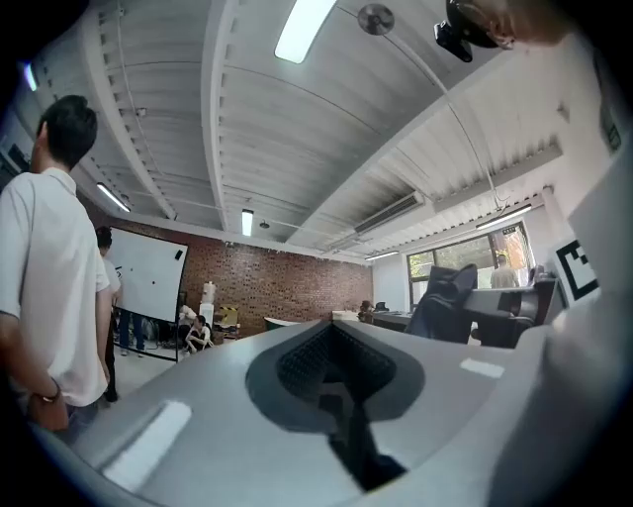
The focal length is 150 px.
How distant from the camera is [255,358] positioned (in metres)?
0.058

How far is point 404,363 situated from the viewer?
0.053 meters

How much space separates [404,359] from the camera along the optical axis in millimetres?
55

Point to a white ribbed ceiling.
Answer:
(296, 119)

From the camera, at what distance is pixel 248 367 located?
0.172ft

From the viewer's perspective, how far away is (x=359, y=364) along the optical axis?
7.5 centimetres

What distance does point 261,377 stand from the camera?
0.157 feet
